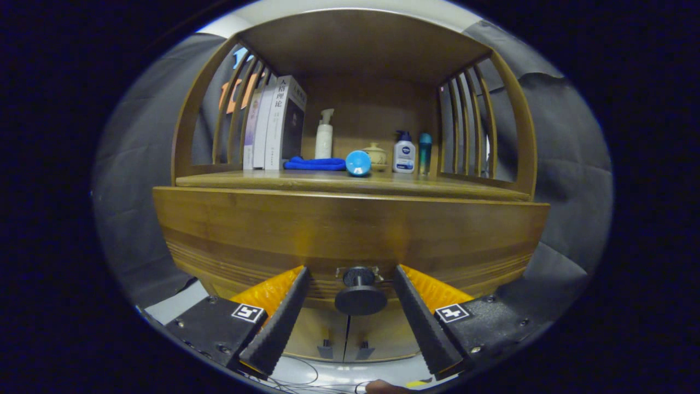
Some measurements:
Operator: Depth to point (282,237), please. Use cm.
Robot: 13.6 cm
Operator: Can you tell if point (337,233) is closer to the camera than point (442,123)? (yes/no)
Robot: Yes
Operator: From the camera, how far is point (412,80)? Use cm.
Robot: 41.3 cm
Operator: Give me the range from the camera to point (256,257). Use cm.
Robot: 14.1 cm
